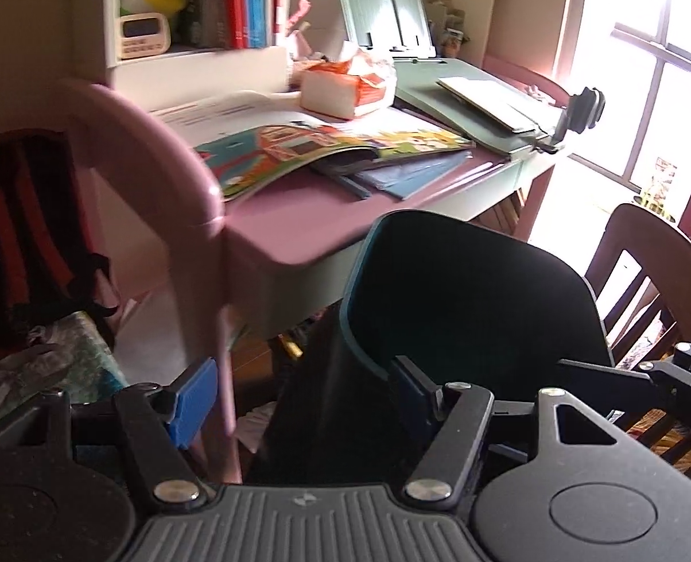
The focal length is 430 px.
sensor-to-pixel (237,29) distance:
54.5 centimetres
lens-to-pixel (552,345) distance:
40.8 centimetres
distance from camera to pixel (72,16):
50.3 centimetres
